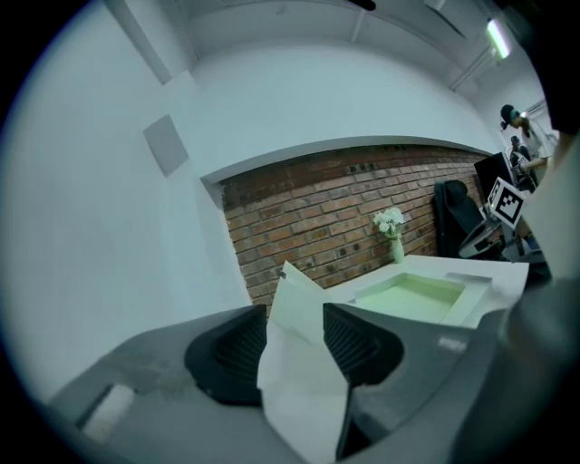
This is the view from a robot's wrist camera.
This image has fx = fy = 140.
closer to camera: the spot at pixel (x=302, y=170) or the spot at pixel (x=243, y=147)?
the spot at pixel (x=243, y=147)
The spot at pixel (x=382, y=122) is how far from the camera? [millimeters] No need to be exact. Say it as you would aloud.
five hundred forty-one millimetres
Which sits closer to the camera, the spot at pixel (x=357, y=189) or the spot at pixel (x=398, y=306), in this frame?
the spot at pixel (x=398, y=306)
Roughly how far is the spot at pixel (x=395, y=249) from the spot at pixel (x=398, y=306) in the actual scene? [millimeters] No need to be exact. Say it as you would aloud.
three hundred eighty-four millimetres
Estimate the distance that separates the spot at pixel (x=357, y=189) and the spot at pixel (x=243, y=147). [millimeters] No need to be exact. Say it as you would aloud.
five hundred ninety-one millimetres
